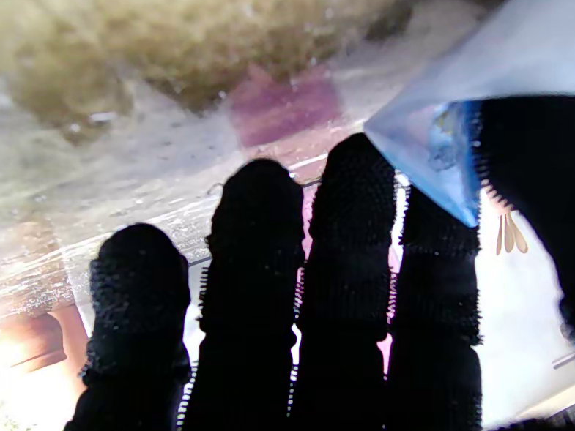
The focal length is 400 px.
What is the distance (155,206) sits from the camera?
0.435 feet

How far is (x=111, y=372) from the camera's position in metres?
0.097

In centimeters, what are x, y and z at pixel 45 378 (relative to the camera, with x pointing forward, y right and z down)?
(57.2, -32.8, 22.4)

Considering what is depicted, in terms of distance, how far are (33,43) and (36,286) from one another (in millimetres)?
214

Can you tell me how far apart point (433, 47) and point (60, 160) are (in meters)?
0.072

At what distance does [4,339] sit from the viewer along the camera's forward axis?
0.569 metres

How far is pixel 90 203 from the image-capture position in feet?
0.342

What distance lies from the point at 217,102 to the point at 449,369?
7.8 cm

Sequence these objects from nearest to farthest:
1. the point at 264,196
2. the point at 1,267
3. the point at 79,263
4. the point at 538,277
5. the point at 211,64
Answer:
the point at 211,64
the point at 264,196
the point at 1,267
the point at 79,263
the point at 538,277

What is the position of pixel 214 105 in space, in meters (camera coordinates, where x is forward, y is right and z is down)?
(0.071, -0.012, -0.019)

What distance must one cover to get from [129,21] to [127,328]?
0.073 m

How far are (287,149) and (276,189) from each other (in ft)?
0.092

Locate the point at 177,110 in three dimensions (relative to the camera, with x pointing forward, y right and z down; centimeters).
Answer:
(6.9, -1.8, -1.7)

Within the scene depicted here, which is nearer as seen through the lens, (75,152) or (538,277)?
(75,152)

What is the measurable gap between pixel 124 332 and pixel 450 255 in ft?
0.267

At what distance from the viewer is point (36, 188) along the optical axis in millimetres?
82

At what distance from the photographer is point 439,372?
0.090 m

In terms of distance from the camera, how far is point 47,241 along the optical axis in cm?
12.8

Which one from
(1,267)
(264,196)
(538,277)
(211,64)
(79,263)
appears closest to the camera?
(211,64)

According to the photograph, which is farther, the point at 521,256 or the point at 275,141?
the point at 521,256

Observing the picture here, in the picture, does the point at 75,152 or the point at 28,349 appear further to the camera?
the point at 28,349

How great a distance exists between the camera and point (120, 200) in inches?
4.37

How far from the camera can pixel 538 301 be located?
2.158 feet
